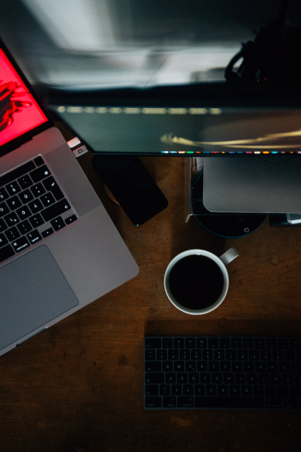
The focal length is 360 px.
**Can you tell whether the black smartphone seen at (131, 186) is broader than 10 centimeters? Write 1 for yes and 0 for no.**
0

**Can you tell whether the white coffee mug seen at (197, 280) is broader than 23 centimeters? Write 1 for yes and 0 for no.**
0

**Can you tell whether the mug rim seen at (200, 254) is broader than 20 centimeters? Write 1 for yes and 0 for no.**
0

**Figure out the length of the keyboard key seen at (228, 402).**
10.3 centimeters.

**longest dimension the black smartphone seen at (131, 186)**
13.0 centimeters.

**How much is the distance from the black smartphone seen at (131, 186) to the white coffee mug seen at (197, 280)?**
18.2 centimeters.

